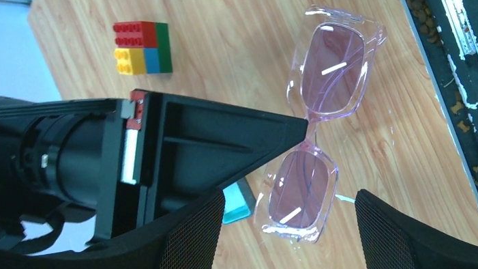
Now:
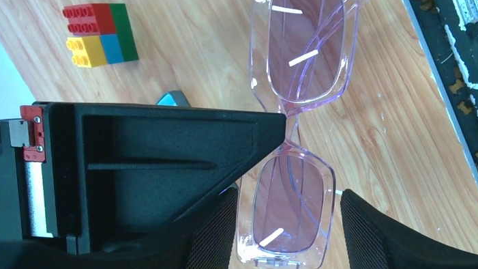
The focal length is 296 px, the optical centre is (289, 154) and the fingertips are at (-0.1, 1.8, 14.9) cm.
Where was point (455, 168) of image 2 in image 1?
[454, 177]
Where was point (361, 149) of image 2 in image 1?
[371, 159]
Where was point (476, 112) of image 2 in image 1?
[473, 129]
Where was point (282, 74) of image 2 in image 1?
[310, 90]
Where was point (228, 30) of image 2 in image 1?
[260, 51]
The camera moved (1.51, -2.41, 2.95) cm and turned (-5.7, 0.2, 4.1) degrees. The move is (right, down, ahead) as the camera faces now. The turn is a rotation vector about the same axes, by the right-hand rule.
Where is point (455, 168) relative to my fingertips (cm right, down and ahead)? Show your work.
Match in image 1: (454, 177)
Lens distortion: small
With the camera's turn undone = (454, 177) rotated by (5.7, -0.2, -4.1) degrees = (453, 136)
Parallax in y = 136 - 168 = -32 px
Pixels from centre = 136 - 154 = -18 px
Depth = (focal length · move down - pixels from centre · move ahead) / parallax = (296 · (-2.41) - (-18) · 2.95) / (-32) = (-713.36 - (-53.1)) / (-32) = -660.26 / (-32) = 20.6 cm
Right of the camera = (x - centre x) · depth / focal length = (455 - 289) · 20.6 / 296 = 11.6 cm
Down from the camera = (y - centre y) · depth / focal length = (168 - 154) · 20.6 / 296 = 1.0 cm
Offset = (right, down, depth) - fingertips = (11.6, 1.0, 20.6) - (-0.1, 1.8, 14.9) = (11.7, -0.8, 5.7) cm
Between the fingers? no
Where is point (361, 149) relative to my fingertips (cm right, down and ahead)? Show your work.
Match in image 1: (371, 159)
Lens distortion: small
With the camera's turn undone = (371, 159) rotated by (5.7, -0.2, -4.1) degrees = (369, 124)
Parallax in y = 124 - 149 = -25 px
Pixels from centre = 124 - 154 = -30 px
Depth = (focal length · move down - pixels from centre · move ahead) / parallax = (296 · (-2.41) - (-30) · 2.95) / (-25) = (-713.36 - (-88.5)) / (-25) = -624.86 / (-25) = 25.0 cm
Right of the camera = (x - centre x) · depth / focal length = (361 - 289) · 25.0 / 296 = 6.1 cm
Down from the camera = (y - centre y) · depth / focal length = (149 - 154) · 25.0 / 296 = -0.4 cm
Offset = (right, down, depth) - fingertips = (6.1, -0.4, 25.0) - (-0.1, 1.8, 14.9) = (6.2, -2.2, 10.1) cm
Between the fingers? no
